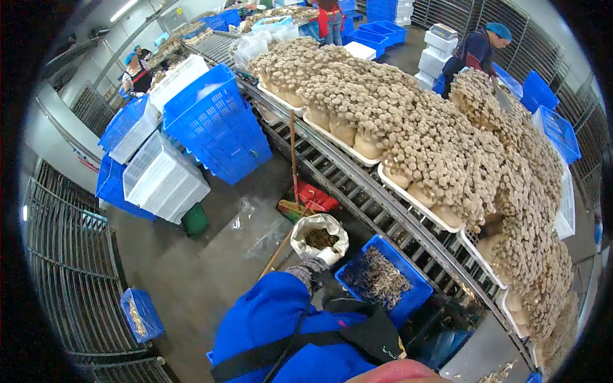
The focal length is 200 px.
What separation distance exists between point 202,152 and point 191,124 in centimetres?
27.9

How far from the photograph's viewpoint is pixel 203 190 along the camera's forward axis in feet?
5.587

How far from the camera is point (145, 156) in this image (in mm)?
1294

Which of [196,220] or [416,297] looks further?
[196,220]

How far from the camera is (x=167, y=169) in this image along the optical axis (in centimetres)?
122.4

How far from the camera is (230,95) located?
107.8 centimetres

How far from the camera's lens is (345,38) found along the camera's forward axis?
6.703 ft

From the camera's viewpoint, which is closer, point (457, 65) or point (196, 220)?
point (457, 65)

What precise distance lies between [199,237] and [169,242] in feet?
1.306

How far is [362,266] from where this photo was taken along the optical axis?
1329 millimetres

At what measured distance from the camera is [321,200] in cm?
146.4

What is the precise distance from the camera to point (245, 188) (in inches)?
67.78

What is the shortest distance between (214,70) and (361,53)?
1297 mm

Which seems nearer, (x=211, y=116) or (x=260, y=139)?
(x=211, y=116)

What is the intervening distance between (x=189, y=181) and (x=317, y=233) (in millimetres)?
1268

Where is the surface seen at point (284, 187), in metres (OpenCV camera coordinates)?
(-0.297, -0.036, 1.752)

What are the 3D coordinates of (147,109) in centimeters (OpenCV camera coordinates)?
(-148.2, -71.0, 110.0)

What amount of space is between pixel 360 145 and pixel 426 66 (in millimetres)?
1975

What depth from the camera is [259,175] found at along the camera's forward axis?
1700 mm

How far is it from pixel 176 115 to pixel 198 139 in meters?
0.259

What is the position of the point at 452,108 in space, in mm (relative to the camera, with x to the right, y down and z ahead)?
(581, -357, 635)
